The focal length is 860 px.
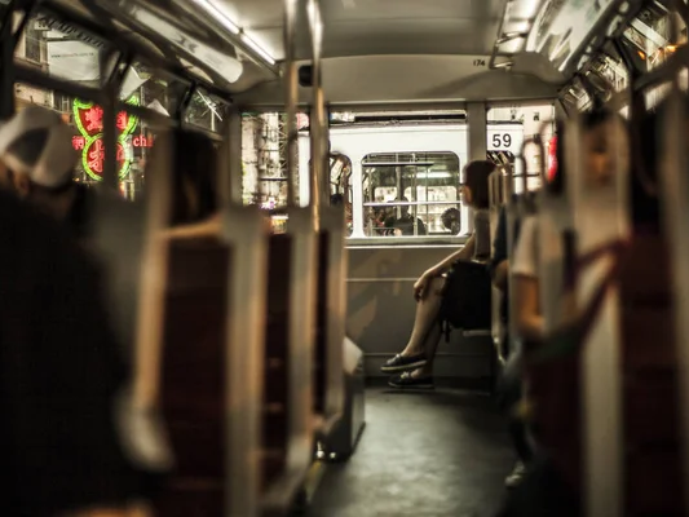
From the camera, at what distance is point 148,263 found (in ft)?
6.92

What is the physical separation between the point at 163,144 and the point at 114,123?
8.07 ft

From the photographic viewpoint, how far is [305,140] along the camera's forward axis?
671cm

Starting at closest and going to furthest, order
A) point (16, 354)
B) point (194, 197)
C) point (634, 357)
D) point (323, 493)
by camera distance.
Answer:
point (16, 354), point (634, 357), point (194, 197), point (323, 493)

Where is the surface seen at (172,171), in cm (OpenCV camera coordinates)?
(-45, -23, 222)

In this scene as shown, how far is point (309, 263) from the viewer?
10.3 ft

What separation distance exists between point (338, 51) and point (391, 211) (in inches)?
52.5

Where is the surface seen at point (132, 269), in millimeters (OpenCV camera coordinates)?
(-536, 28, 2169)

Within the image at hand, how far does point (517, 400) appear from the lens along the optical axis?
254 centimetres

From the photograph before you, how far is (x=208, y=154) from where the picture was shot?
2385mm

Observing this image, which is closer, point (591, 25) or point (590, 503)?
point (590, 503)

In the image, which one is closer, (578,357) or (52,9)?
(578,357)

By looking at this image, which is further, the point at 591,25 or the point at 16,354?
the point at 591,25

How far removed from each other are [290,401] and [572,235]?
1.63 m

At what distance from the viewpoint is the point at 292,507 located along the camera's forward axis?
12.0 feet

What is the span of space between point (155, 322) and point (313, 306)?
1.37 metres

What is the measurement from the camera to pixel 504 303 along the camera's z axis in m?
4.53

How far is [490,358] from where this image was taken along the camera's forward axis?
21.8ft

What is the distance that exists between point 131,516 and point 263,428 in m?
2.13

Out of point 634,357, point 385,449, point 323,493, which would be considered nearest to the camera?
point 634,357

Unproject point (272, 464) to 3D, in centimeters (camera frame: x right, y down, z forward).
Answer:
(-27, 77, 322)

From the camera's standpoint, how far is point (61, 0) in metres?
4.05

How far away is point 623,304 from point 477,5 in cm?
421
